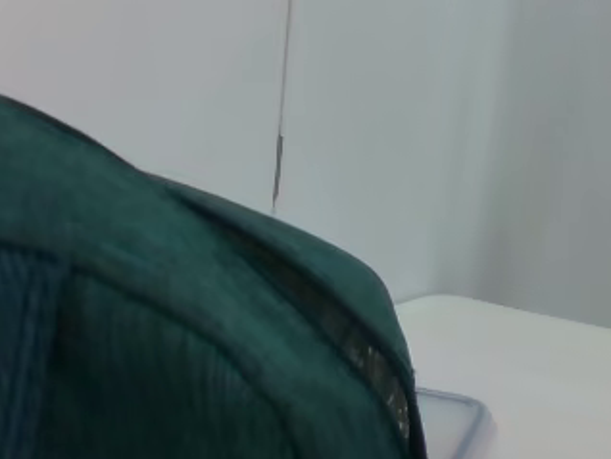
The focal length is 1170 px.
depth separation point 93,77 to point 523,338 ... 244 mm
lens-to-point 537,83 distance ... 1070 mm
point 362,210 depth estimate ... 876 mm
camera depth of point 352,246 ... 875 mm
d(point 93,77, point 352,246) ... 292 mm
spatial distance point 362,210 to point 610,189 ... 477 mm
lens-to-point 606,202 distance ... 1250 mm
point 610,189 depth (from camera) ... 1253 mm
